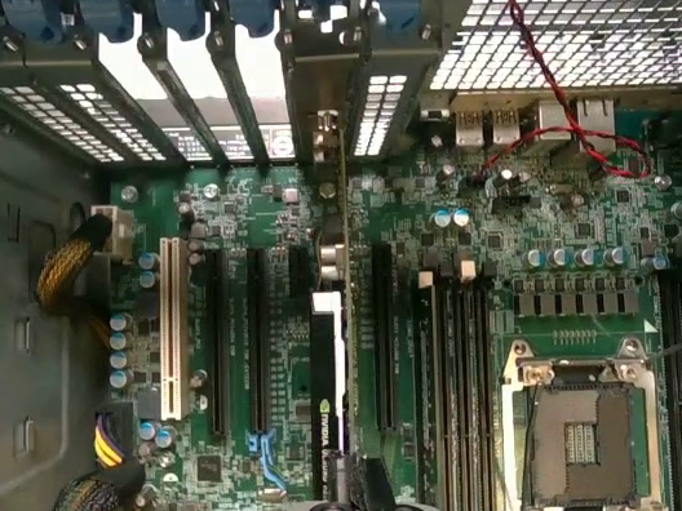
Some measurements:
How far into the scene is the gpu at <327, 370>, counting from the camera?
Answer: 18.4 centimeters.
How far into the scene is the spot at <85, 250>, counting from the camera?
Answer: 18.5 centimeters.
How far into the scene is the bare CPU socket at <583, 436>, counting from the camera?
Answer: 24.9 centimeters.
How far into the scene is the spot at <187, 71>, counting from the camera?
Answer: 16.3 centimeters.
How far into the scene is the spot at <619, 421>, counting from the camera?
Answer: 25.0 centimeters.
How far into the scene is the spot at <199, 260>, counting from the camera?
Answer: 24.6 centimeters.
